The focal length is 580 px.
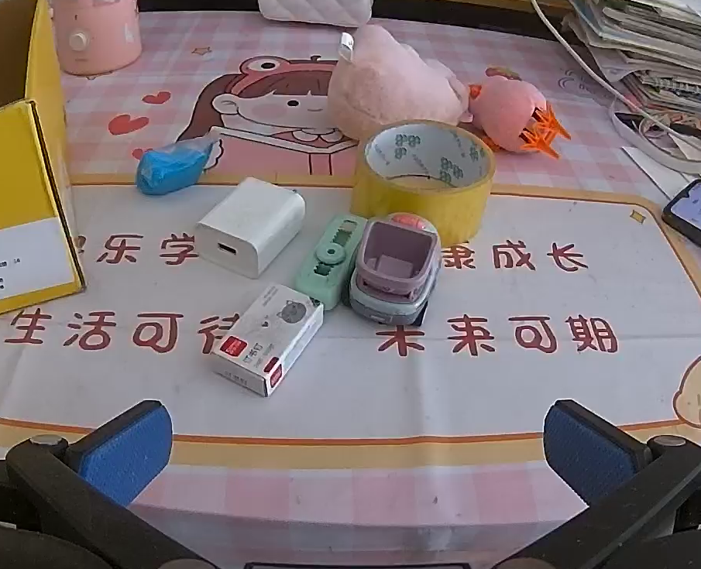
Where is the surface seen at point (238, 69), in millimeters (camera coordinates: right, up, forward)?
(-104, 200, 506)

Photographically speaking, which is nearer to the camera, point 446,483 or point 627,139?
point 446,483

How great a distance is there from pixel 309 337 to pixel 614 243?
0.221 metres

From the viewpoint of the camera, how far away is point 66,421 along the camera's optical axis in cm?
24.0

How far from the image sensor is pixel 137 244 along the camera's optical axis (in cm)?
32.7

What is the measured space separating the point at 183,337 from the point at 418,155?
0.667 feet

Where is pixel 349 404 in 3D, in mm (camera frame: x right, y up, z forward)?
(0, -55, 263)

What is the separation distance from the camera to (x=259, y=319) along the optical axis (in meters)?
0.275

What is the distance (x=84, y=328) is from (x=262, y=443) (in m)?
0.115

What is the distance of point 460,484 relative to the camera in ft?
0.776

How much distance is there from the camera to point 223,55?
1.736 ft

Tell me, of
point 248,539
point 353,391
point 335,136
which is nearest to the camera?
point 248,539

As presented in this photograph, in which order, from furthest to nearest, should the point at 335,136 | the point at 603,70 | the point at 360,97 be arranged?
1. the point at 603,70
2. the point at 335,136
3. the point at 360,97

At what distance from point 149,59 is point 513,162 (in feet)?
1.188

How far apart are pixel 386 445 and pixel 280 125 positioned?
280mm

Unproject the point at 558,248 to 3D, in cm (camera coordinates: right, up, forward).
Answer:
(13.3, 2.3, 35.3)

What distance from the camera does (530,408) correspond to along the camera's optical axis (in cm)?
26.6

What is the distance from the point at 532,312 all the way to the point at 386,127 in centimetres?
15.0

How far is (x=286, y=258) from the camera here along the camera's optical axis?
0.329 metres

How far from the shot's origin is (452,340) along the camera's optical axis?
29.4 cm

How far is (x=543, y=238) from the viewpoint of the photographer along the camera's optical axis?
360mm

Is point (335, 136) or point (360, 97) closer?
point (360, 97)

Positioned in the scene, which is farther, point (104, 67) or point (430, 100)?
point (104, 67)
